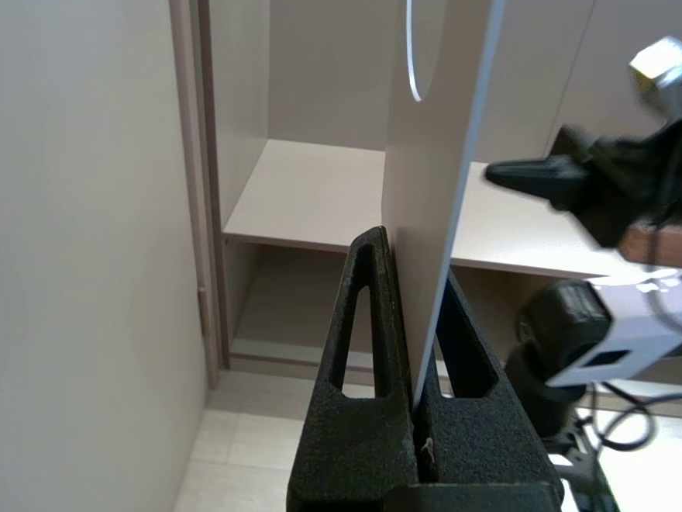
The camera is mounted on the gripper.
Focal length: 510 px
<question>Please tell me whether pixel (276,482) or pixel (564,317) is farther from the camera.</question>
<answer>Pixel (276,482)</answer>
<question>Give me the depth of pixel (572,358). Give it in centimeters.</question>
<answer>About 43.3cm</answer>
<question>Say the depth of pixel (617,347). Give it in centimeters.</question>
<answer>About 42.7cm</answer>
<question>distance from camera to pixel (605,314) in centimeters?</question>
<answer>About 41.9cm</answer>
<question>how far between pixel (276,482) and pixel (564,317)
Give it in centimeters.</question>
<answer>About 72.3cm</answer>
